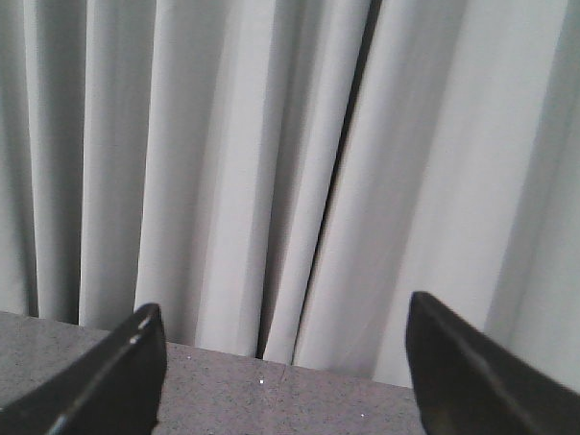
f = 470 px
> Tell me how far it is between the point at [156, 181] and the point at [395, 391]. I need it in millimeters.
428 mm
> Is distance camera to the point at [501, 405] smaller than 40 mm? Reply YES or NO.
NO
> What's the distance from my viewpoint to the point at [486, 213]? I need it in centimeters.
60.6 cm
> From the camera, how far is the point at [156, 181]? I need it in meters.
0.635 m
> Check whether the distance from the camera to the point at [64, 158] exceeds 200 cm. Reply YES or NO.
NO
